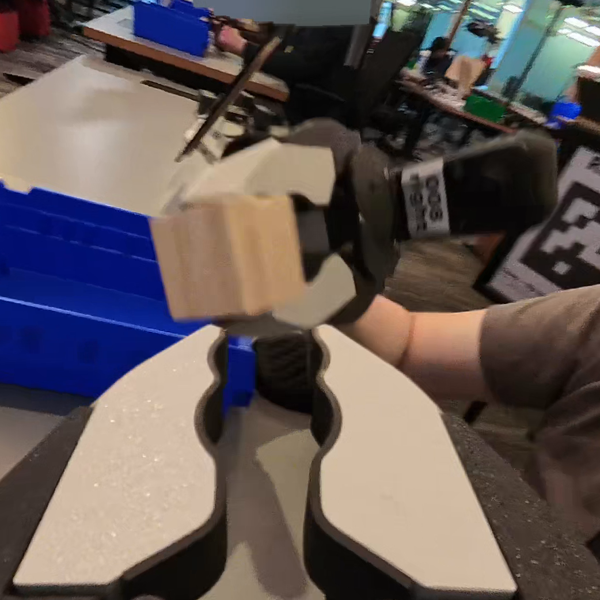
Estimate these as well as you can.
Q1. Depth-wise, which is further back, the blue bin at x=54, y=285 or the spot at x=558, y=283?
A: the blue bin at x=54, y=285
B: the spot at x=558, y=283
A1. B

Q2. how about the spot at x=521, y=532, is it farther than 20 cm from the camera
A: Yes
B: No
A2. B

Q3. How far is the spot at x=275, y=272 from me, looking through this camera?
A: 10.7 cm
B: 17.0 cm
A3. B

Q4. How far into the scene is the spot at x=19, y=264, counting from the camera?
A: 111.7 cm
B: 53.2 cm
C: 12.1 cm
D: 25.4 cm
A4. B

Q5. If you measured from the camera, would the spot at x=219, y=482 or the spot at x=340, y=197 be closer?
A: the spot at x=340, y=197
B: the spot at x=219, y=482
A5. B

